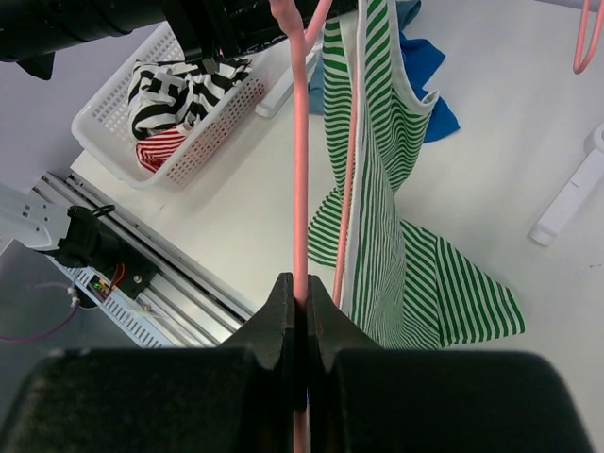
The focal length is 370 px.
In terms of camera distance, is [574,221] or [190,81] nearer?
[574,221]

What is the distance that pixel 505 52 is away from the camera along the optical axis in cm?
62.0

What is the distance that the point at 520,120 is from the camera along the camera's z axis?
572 millimetres

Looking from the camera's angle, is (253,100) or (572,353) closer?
(572,353)

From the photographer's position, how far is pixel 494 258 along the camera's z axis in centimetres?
51.3

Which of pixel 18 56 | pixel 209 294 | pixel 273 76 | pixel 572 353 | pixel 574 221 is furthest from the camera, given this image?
pixel 273 76

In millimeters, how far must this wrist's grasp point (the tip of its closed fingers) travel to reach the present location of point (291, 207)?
479

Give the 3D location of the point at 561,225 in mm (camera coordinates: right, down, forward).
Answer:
(340, -7, 487)

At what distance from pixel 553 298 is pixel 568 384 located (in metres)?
0.104

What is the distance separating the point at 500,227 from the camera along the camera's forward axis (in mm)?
525

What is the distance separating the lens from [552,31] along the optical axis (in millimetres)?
610

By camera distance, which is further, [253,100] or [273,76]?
[273,76]

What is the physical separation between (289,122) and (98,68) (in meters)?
0.465

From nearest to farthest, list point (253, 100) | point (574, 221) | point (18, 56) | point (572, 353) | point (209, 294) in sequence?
point (18, 56), point (572, 353), point (574, 221), point (209, 294), point (253, 100)

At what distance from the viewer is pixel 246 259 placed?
613 millimetres

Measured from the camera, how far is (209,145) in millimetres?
664

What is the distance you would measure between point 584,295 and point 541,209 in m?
0.126

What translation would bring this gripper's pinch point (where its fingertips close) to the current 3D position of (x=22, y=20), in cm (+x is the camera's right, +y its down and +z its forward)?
(-14.1, -12.5, 3.5)

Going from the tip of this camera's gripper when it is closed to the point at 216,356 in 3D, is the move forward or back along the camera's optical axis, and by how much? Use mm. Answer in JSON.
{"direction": "back", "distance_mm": 116}

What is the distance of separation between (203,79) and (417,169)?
396 mm

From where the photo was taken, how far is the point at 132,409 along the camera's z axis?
3.0 cm

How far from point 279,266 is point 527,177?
395 millimetres

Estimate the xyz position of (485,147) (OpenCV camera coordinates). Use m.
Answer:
(0.280, -0.129, 0.571)

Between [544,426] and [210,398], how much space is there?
0.027 metres

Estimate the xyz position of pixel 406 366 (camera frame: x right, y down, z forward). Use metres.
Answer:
(0.009, 0.012, 0.032)

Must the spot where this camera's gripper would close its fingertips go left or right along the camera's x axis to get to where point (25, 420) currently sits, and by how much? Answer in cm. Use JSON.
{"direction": "left", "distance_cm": 2.1}

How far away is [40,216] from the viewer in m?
0.506
